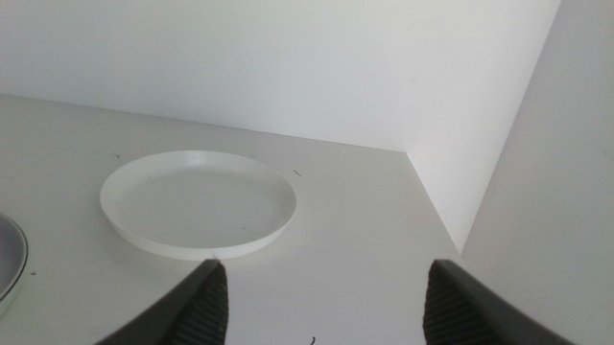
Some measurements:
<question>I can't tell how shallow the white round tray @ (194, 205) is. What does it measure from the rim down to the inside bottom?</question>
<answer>1.7 cm</answer>
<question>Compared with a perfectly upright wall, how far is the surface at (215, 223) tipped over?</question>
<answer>89°</answer>
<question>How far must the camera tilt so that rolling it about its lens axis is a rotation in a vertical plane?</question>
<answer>26°</answer>
